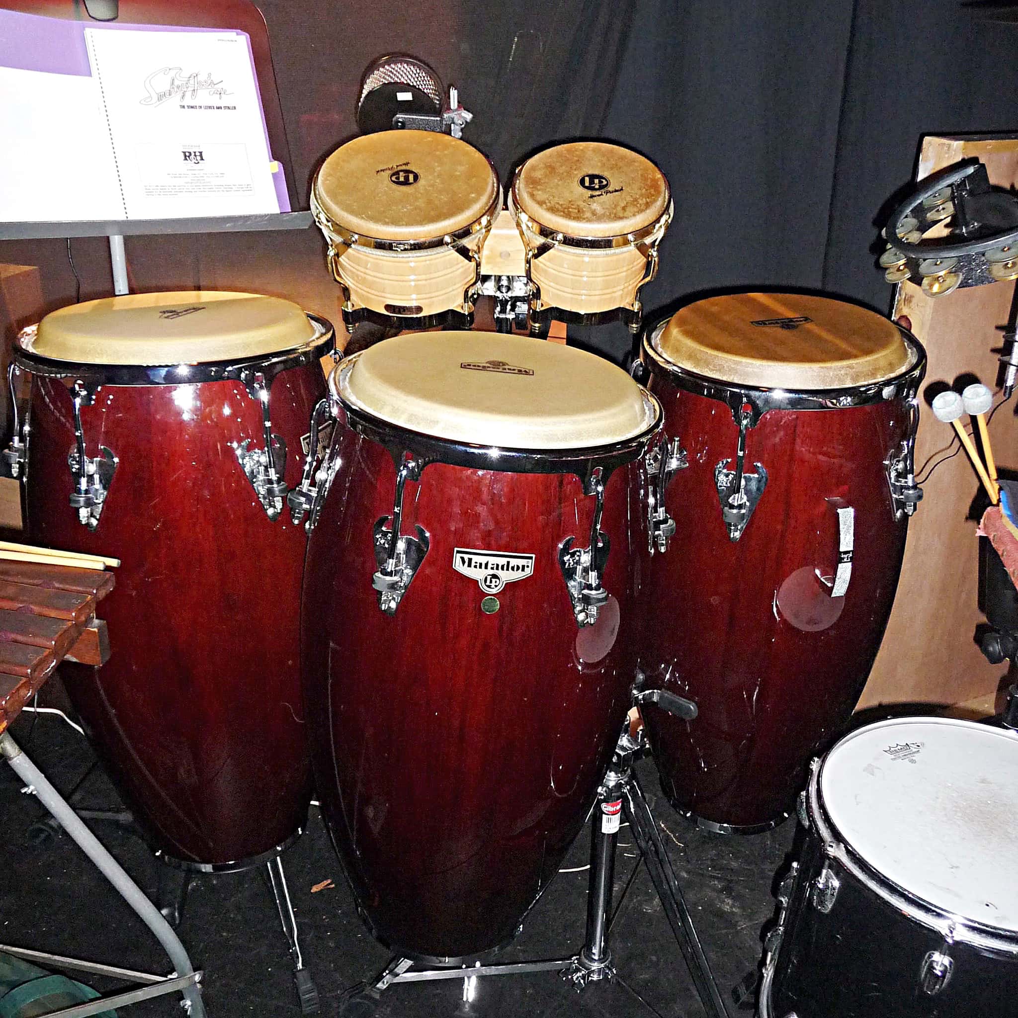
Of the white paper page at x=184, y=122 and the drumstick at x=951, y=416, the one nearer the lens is the drumstick.
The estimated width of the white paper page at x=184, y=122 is 0.8 feet.
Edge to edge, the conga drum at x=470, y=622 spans 1.3 feet.
